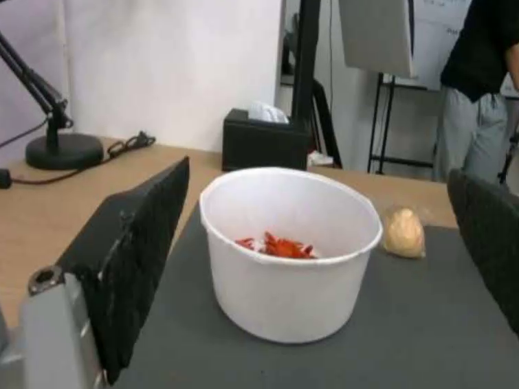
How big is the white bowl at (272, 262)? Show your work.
Physical size ~ 21.9 cm
Edges: (246, 330), (307, 172)
Size in the image = sqrt((307 - 246)**2 + (330 - 172)**2) = 169 px
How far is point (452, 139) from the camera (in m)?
2.153
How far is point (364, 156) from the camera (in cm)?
312.9
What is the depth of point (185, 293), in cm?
42.4
